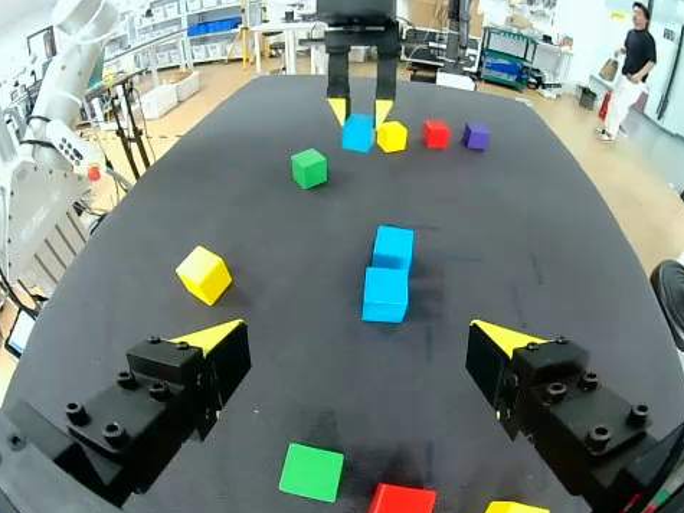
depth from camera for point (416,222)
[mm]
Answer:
Point (416,222) sits about 299mm away.
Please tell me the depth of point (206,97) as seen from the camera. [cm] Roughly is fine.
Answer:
Roughly 261cm.
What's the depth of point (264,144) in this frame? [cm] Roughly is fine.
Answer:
Depth: 40cm.
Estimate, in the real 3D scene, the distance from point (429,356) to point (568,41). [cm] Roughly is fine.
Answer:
Just about 509cm.
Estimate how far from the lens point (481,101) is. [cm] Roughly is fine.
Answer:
About 54cm.
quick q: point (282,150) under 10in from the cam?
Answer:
no
